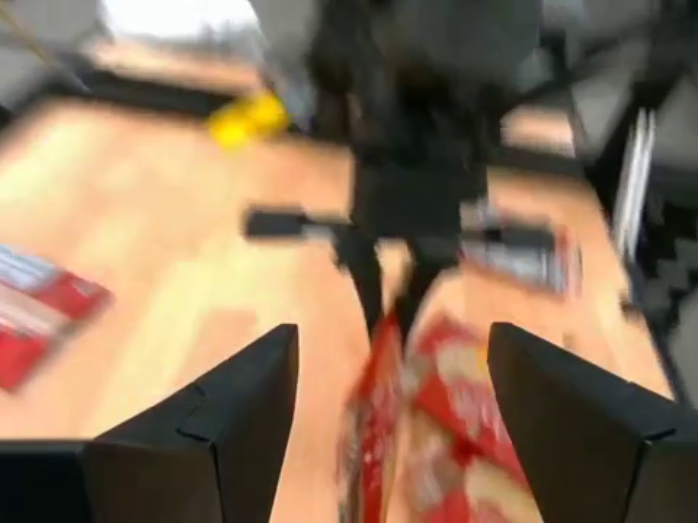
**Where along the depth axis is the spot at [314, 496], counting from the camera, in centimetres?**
31.5 cm

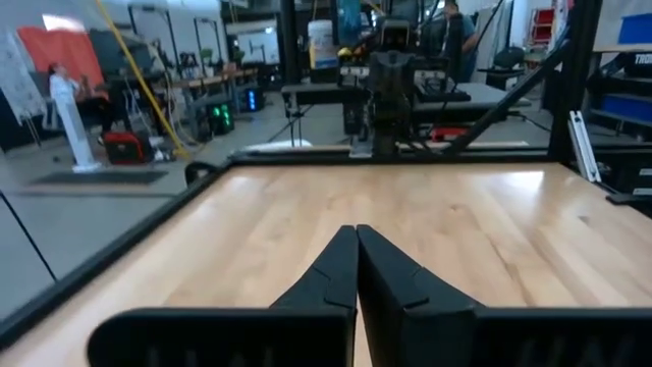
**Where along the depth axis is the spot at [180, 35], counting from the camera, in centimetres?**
450.8 cm

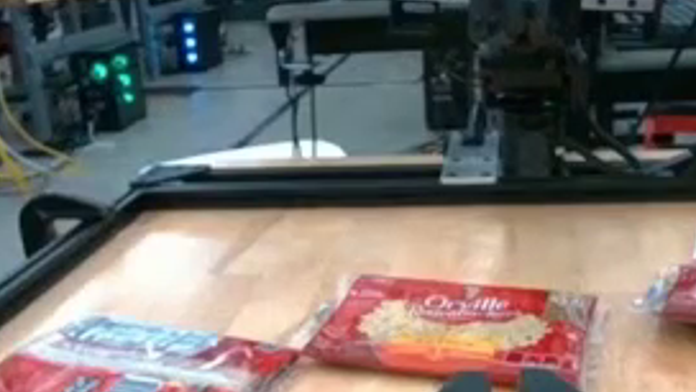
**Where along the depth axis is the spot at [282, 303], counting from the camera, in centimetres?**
57.2 cm

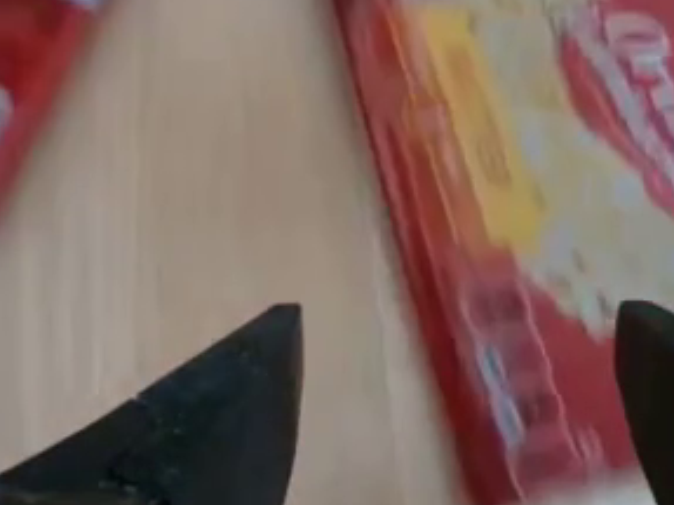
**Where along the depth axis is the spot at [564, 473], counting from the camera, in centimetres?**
14.9 cm

